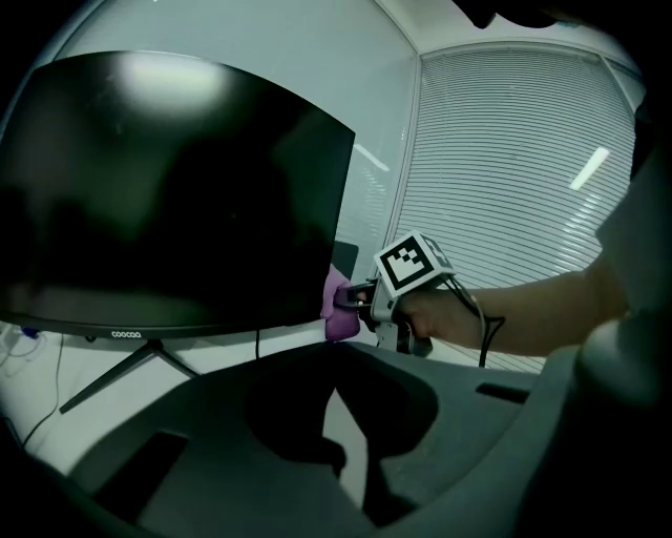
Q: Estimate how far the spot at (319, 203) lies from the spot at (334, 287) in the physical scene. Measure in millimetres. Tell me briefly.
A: The 3D distance between the spot at (334, 287) and the spot at (319, 203) comes to 147 millimetres.
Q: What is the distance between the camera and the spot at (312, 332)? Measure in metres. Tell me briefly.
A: From where the picture was taken, the spot at (312, 332) is about 0.405 metres away.
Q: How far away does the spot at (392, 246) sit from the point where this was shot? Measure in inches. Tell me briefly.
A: Measured from the camera, the spot at (392, 246) is 7.7 inches away.
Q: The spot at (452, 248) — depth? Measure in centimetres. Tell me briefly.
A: The spot at (452, 248) sits 56.2 centimetres from the camera.
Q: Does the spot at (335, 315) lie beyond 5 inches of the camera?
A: Yes.
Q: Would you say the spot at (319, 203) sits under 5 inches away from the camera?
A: No.
